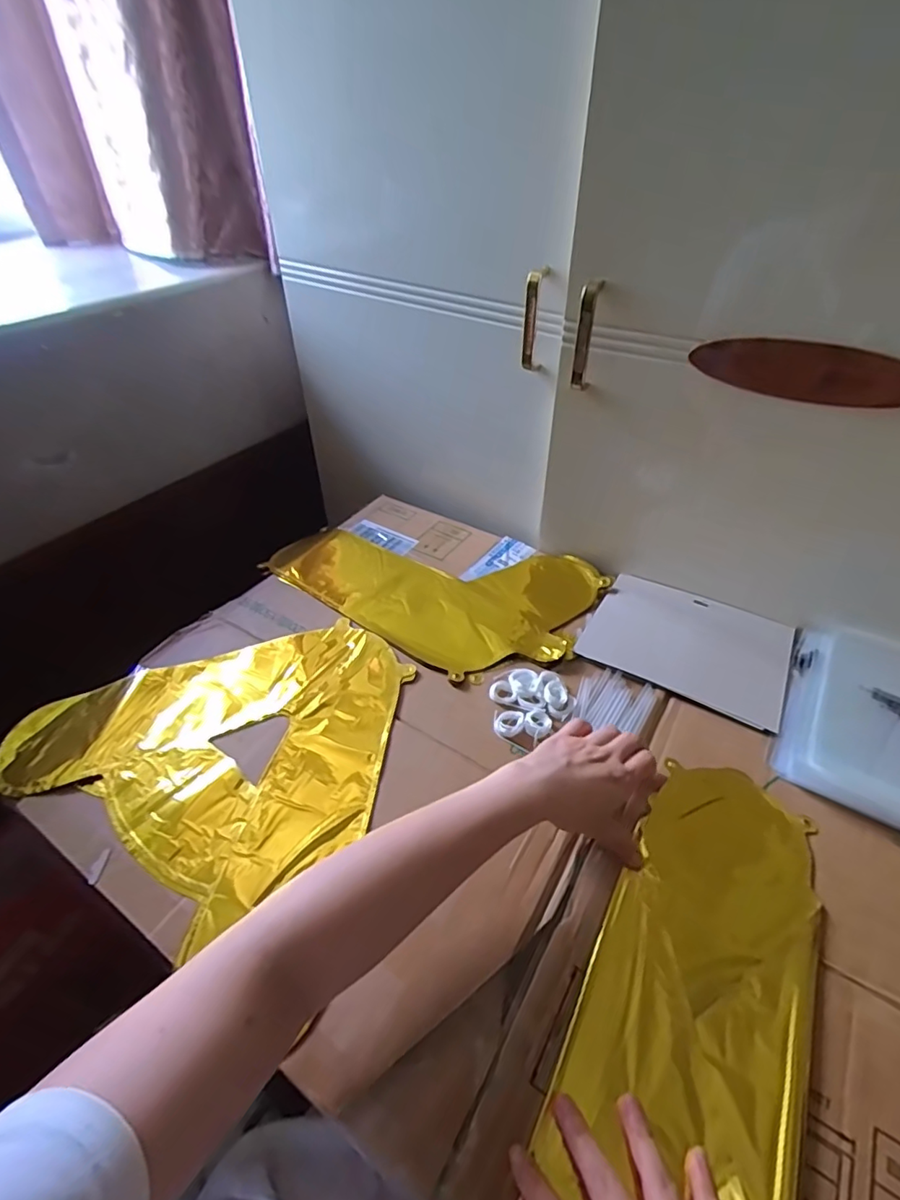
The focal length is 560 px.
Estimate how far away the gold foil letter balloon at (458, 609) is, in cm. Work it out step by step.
Edges: (266, 568), (594, 605)
True span ≈ 41.6 cm
Apparent span = √((594 − 266)² + (605 − 568)²) = 330 px
Depth = focal length × true span ÷ apparent span = 560 × 41.6 ÷ 330 = 70.6 cm
